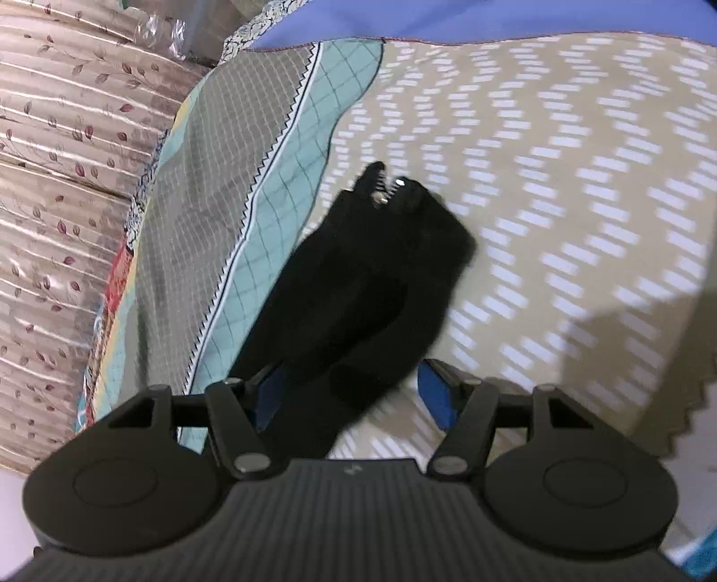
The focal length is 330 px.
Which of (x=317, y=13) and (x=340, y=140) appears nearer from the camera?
(x=340, y=140)

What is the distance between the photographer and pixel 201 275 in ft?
1.187

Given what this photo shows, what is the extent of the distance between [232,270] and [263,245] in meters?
0.069

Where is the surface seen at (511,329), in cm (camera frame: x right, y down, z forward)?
(5.8, 1.5, 11.0)

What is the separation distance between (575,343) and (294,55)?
336 mm

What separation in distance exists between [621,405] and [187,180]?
1.478ft

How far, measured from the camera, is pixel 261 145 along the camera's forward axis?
30.1 cm

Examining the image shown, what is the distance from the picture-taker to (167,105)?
2.902 ft

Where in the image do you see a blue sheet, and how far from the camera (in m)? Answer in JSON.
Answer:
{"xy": [493, 17], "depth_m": 0.125}

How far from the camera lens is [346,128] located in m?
0.202

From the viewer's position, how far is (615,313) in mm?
82

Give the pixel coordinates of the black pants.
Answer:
(371, 268)

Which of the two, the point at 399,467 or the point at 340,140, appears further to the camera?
the point at 340,140

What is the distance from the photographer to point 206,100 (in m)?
0.353

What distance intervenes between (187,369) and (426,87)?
378 mm

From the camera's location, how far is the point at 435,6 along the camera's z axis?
0.168 m

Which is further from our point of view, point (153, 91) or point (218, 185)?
point (153, 91)

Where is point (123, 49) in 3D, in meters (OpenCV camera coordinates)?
(-0.730, -0.769, 0.674)

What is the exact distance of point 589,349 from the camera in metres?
0.087
